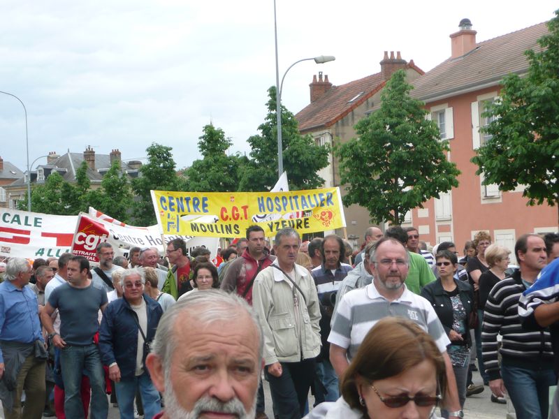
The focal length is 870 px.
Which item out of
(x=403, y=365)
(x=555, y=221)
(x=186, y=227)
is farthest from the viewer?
(x=555, y=221)

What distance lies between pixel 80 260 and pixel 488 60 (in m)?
36.1

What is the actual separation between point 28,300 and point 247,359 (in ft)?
23.4

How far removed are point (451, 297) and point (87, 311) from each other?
12.1ft

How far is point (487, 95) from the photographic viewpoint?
38969 mm

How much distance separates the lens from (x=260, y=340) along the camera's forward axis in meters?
2.75

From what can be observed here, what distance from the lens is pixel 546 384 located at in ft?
21.1

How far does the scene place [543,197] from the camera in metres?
24.6

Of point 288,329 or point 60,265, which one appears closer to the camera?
point 288,329

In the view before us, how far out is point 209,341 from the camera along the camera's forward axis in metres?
2.59

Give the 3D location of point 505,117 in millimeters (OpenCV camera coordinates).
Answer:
(6420, -2610, 24641)

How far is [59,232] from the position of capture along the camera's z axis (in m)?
17.9

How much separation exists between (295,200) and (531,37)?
93.9 feet

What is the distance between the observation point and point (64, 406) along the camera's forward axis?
8.83m

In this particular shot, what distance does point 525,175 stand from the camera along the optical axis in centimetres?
2436

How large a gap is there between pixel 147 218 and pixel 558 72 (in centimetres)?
3335

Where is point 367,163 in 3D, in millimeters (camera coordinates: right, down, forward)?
(3354, -1751, 33188)

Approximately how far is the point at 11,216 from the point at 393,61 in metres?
40.3

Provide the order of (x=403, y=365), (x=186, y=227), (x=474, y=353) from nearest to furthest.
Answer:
(x=403, y=365), (x=474, y=353), (x=186, y=227)

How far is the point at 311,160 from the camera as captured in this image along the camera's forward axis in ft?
139

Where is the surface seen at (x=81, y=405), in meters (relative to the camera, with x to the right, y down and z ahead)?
(-2.01, 1.99, 8.82)

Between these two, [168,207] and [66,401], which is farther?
[168,207]

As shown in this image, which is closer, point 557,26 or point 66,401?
point 66,401
